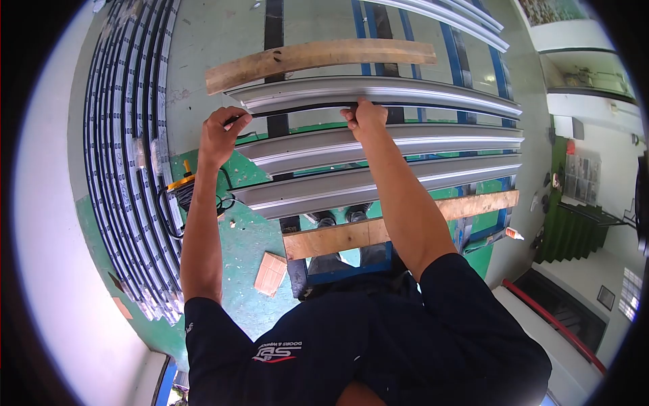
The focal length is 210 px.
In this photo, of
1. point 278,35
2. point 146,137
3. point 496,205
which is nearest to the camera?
point 278,35

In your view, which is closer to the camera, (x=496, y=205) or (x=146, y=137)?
(x=496, y=205)

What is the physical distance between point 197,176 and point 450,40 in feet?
2.768

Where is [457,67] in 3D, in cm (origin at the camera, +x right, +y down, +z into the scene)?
(40.8, -45.1, 49.3)

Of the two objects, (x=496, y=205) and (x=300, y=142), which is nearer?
(x=300, y=142)

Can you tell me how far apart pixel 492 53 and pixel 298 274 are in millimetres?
1155

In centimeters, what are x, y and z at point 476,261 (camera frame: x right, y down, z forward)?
(163.9, 68.2, 193.6)

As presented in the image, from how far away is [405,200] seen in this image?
311 millimetres

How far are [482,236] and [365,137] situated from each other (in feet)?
2.225

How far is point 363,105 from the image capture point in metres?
0.384

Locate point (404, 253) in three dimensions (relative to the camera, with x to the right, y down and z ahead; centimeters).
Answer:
(11.1, 8.0, 31.1)

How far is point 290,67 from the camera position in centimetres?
40.1

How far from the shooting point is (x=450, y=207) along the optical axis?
1.889 feet

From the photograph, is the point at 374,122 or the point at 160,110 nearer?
the point at 374,122

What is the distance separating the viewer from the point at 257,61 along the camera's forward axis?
0.384m

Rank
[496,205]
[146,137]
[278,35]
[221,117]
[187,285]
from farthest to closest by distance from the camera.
1. [146,137]
2. [496,205]
3. [278,35]
4. [221,117]
5. [187,285]

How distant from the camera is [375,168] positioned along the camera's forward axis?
0.363 metres

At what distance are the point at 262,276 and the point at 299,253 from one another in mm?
1036

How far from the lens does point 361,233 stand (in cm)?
54.2

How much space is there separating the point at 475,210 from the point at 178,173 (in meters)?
1.656

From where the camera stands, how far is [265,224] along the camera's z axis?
133.3cm

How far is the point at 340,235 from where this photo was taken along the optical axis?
20.89 inches

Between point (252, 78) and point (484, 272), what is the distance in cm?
292.1
